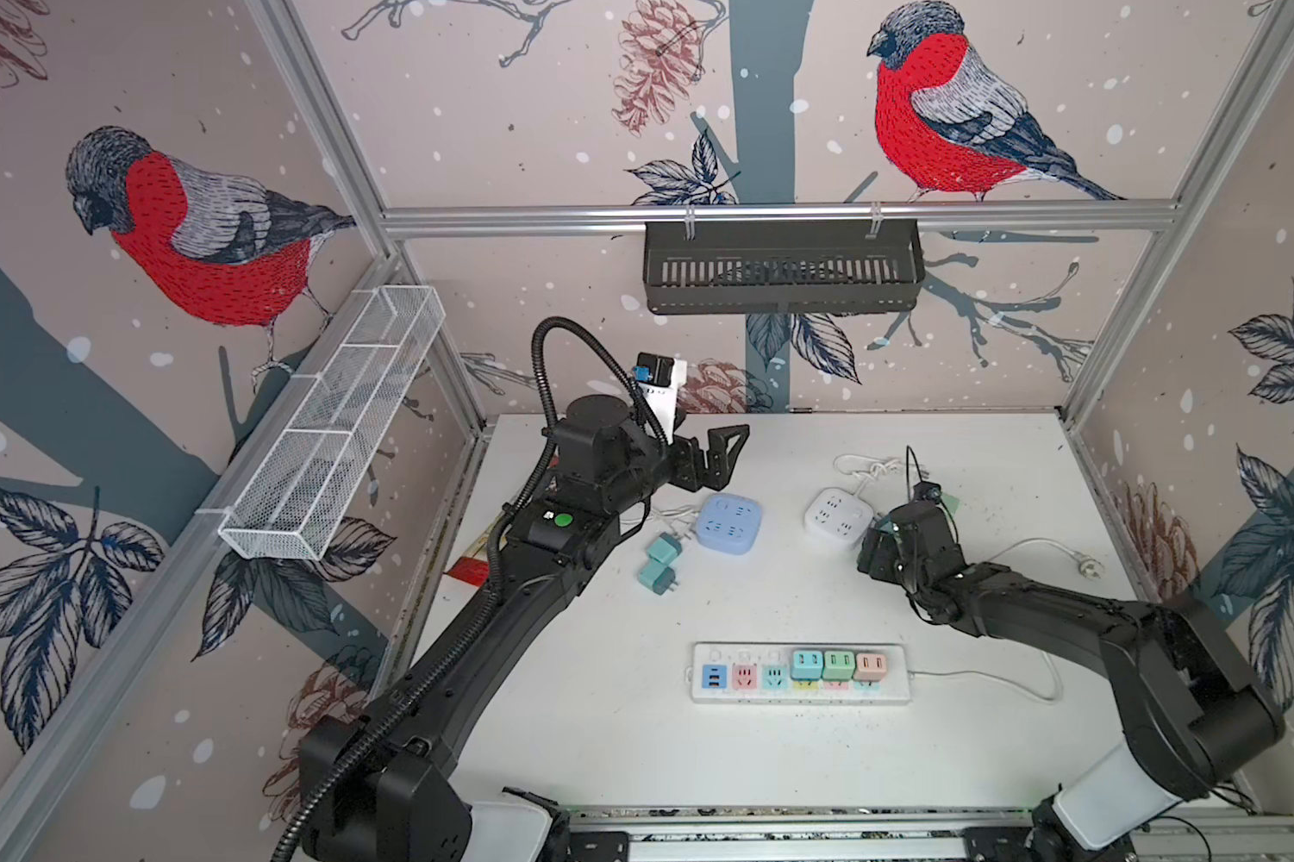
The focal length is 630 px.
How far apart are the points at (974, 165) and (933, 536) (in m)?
0.565
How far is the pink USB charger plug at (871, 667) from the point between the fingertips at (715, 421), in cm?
38.9
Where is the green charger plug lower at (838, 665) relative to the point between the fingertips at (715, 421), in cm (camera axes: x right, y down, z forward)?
16.0, 31.8, 8.0
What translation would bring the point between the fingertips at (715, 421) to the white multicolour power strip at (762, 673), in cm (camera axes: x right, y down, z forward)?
6.0, 34.3, 12.1
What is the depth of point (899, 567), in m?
0.820
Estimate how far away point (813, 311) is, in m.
1.115
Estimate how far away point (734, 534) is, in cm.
102.5
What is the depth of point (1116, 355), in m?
1.131
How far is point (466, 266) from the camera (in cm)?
103.2
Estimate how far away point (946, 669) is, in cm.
90.1
